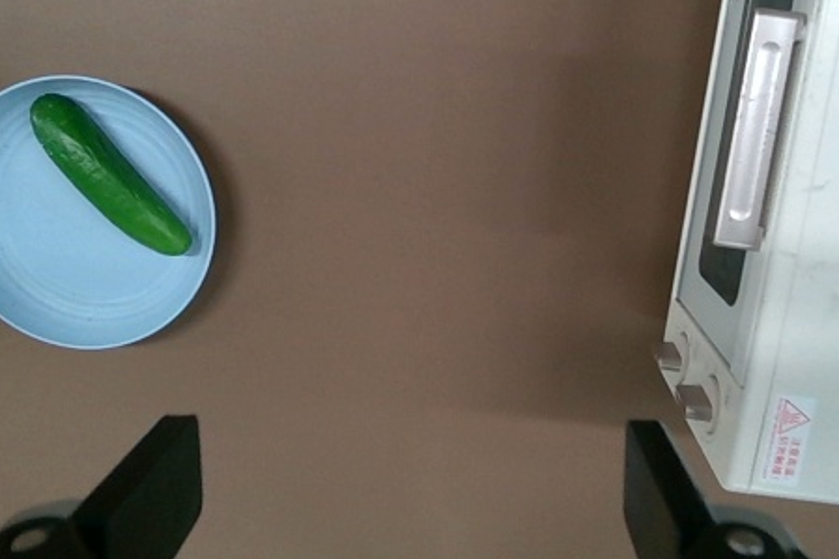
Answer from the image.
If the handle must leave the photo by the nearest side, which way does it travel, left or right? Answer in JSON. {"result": "right"}
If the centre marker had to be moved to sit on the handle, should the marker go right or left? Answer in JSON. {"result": "right"}
